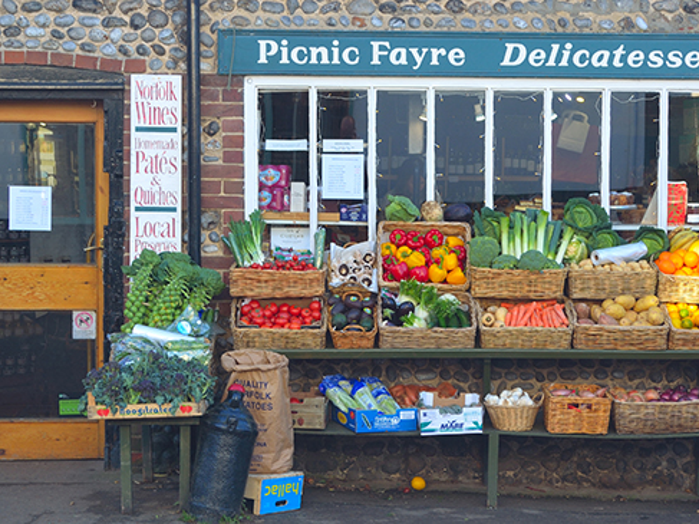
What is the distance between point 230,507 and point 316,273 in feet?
5.80

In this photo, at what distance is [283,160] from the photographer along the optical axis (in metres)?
7.14

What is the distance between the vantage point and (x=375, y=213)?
23.4ft

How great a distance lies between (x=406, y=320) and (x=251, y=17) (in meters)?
2.67

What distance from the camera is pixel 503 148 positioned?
7084mm

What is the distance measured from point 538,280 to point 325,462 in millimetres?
2204

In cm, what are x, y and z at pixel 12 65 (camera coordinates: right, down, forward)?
(-261, -152, 702)

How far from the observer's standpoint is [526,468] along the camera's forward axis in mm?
7017

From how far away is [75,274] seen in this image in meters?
7.28

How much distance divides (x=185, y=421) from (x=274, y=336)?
90 cm

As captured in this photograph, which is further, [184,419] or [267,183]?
[267,183]

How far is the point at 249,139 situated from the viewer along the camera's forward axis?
7.04 meters

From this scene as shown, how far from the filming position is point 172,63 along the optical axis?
23.0 feet

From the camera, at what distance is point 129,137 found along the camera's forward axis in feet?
22.9

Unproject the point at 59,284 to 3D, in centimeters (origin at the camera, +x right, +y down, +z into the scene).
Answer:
(-233, 18, 729)

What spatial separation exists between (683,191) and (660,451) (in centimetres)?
208

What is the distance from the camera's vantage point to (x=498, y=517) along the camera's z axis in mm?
6298

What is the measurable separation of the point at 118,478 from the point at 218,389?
1033 mm

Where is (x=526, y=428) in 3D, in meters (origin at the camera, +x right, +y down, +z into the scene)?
(1.29, 1.21, 6.43)
